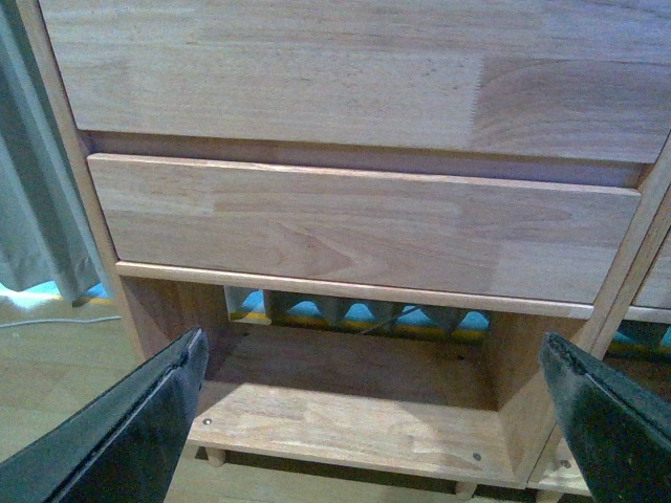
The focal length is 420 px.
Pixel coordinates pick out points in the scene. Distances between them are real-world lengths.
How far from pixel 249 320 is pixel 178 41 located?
2.644 ft

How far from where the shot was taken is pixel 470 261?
0.434 meters

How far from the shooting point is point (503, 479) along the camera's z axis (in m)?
0.635

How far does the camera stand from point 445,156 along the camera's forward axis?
15.18 inches

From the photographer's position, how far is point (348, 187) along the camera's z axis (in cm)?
40.7

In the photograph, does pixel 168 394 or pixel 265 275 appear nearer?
pixel 168 394

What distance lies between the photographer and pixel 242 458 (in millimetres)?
779

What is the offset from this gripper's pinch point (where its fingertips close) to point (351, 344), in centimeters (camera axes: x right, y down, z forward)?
(2.6, 16.4, 79.0)

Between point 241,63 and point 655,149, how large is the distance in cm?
36.1

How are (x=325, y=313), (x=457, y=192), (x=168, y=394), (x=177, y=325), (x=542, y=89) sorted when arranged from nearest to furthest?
(x=168, y=394), (x=542, y=89), (x=457, y=192), (x=177, y=325), (x=325, y=313)

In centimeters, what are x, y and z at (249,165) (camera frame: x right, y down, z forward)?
(-8.5, -9.2, 41.5)

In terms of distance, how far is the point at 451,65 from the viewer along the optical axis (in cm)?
33.7

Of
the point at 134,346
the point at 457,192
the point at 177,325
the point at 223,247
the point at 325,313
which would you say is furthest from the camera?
the point at 325,313

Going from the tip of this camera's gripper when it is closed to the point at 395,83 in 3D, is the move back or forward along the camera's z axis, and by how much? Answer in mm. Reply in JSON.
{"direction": "forward", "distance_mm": 248}

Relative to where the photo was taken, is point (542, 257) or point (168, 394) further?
point (542, 257)

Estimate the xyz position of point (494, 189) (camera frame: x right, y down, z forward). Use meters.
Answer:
(0.148, -0.063, 0.388)

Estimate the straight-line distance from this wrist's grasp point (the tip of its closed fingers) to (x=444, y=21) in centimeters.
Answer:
30.8

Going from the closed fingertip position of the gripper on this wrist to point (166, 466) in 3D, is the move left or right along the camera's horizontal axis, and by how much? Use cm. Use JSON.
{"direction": "left", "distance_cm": 4.3}

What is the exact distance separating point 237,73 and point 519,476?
0.670 m

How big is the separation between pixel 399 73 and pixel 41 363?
1068 mm

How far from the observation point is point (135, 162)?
422 millimetres

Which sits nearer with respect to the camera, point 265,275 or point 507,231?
point 507,231

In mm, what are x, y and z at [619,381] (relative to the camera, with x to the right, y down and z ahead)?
(55, 24, 81)

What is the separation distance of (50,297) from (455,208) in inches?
48.88

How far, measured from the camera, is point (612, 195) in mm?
378

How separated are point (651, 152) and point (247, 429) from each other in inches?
26.36

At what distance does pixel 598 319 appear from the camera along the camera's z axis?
1.495 feet
